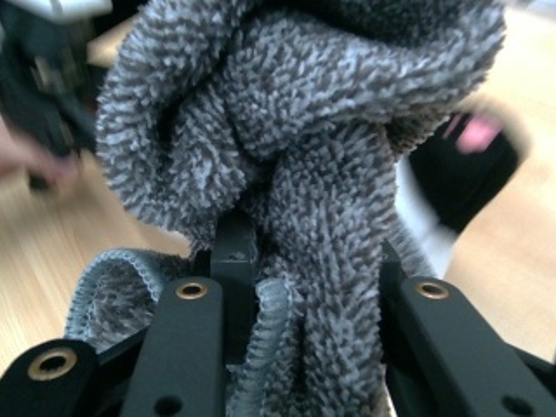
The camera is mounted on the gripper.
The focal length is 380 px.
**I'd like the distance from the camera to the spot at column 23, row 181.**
Approx. 36.8 centimeters.

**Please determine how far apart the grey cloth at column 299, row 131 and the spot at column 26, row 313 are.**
Approx. 30.7 centimeters.

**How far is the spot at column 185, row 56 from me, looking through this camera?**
Approx. 6.6 centimeters.

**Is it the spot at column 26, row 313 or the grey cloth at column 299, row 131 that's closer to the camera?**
The grey cloth at column 299, row 131.

